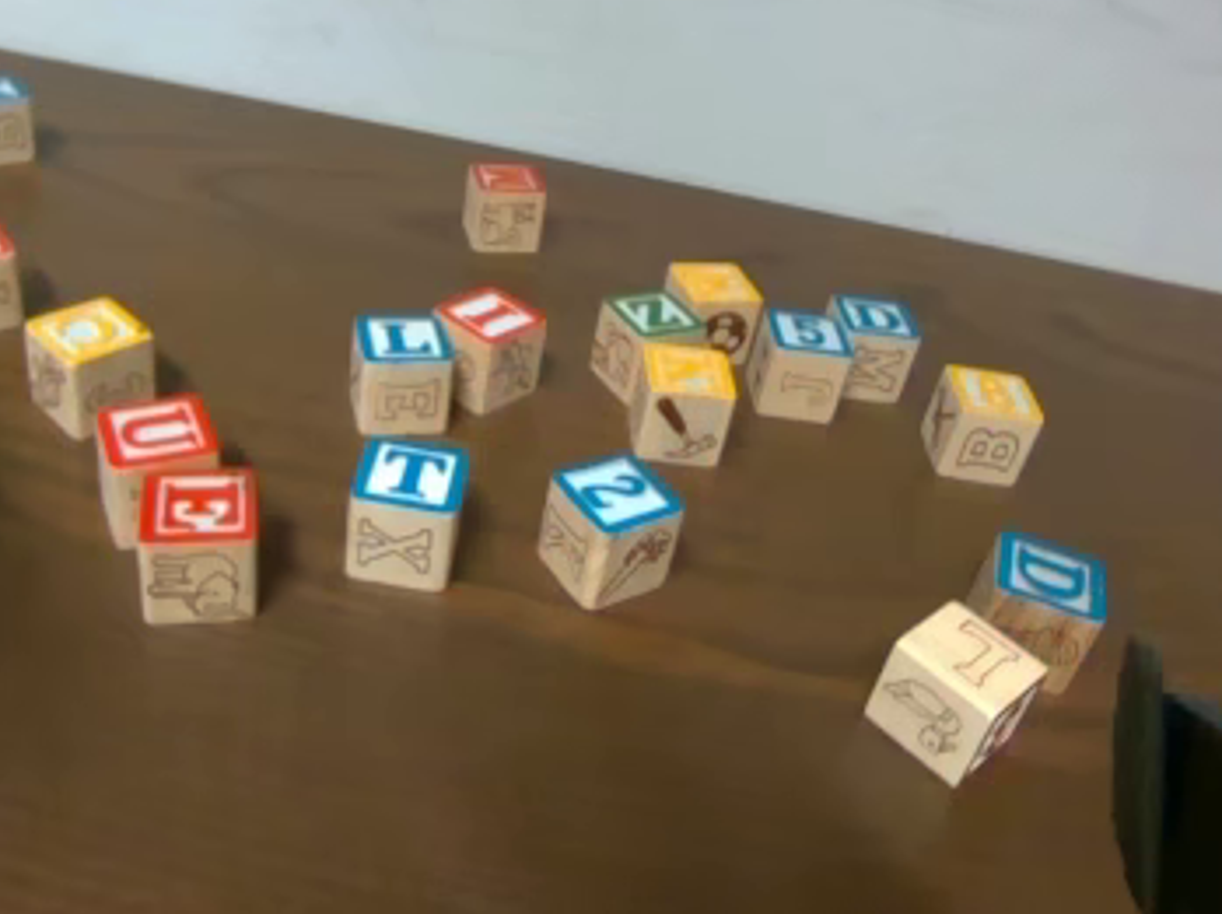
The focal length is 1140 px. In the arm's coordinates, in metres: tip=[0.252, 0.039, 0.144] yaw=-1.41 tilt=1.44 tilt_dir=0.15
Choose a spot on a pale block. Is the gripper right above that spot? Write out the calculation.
Pale block: at (611, 516)
Spot straight below the gripper: below the image
Gap right in the image ~ 0.033 m
Gap up in the image ~ 0.191 m
Image right, in the arm's axes = (cos(yaw), sin(yaw)) = (cos(-1.41), sin(-1.41)) = (0.160, -0.987)
Image up, in the arm's axes = (-sin(yaw), cos(yaw)) = (0.987, 0.160)
Move = gap right * image right + gap up * image up = 0.033 * (0.160, -0.987) + 0.191 * (0.987, 0.160) = (0.194, -0.002) m
Target = tip + move = (0.252, 0.039) + (0.194, -0.002) = (0.446, 0.037) m
Distance to move = sqrt(0.194**2 + (-0.002)**2) = 0.194 m
Lined up (within 0.02 m)? 0.194 >= 0.02, so no
